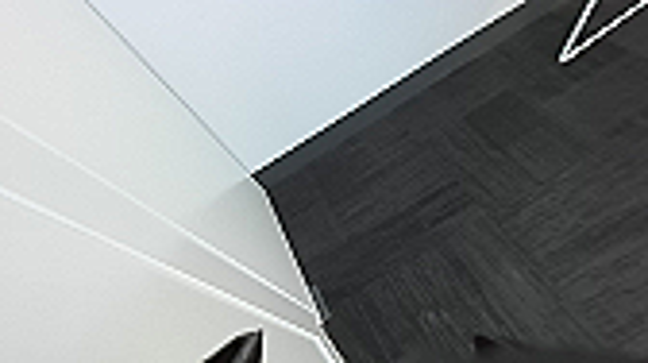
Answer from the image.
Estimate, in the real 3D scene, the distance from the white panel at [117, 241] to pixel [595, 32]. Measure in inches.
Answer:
58.8 in
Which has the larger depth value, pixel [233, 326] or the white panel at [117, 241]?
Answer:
pixel [233, 326]
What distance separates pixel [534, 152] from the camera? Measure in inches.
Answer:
38.6 in
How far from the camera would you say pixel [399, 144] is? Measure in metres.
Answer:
1.176 m
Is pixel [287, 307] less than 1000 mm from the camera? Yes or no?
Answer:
yes
